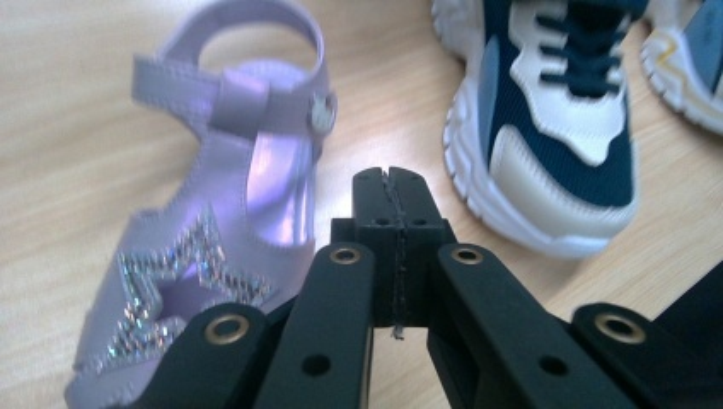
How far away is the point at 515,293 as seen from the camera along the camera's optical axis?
0.065 meters

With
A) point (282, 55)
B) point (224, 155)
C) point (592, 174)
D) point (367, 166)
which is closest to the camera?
point (224, 155)

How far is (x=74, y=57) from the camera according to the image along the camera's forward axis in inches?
7.46

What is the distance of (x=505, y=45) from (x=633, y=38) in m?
0.216

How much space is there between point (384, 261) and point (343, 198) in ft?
0.340

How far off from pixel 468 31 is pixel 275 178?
0.538 feet

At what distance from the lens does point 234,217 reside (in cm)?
13.1

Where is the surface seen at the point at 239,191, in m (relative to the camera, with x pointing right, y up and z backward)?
(-0.043, 0.004, -0.133)

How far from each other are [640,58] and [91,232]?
39.0cm

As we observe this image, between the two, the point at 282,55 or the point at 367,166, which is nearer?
the point at 367,166

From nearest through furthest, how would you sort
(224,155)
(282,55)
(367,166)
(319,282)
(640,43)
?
(319,282) < (224,155) < (367,166) < (282,55) < (640,43)

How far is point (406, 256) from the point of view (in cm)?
8.2

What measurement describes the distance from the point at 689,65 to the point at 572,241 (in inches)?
8.03

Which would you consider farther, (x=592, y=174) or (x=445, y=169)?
(x=445, y=169)

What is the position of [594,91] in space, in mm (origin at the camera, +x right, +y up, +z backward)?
(108, 52, -169)

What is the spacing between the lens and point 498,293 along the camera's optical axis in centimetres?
6.5

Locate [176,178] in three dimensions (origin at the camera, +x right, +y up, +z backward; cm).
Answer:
(-8.5, 1.2, -17.1)

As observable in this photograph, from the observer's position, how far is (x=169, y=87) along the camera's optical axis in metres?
0.128

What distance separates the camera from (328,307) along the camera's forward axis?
0.202 ft

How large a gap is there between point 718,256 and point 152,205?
1.024ft

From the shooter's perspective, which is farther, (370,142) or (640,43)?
(640,43)

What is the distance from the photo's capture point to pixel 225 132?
13.4cm

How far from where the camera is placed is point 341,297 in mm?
64
